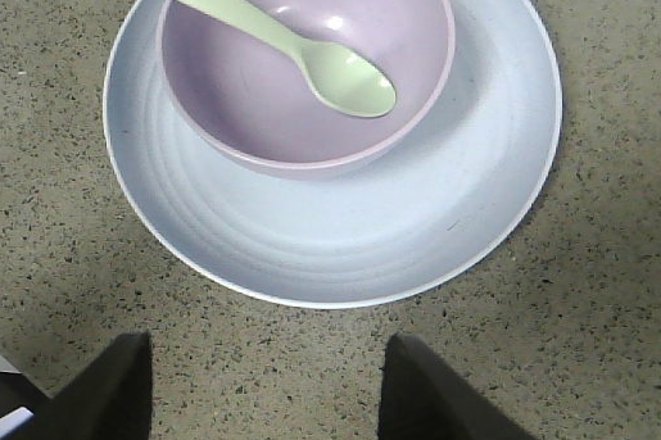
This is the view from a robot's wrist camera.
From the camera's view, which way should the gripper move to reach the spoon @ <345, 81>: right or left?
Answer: right
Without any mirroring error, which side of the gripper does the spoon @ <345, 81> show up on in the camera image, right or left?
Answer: right
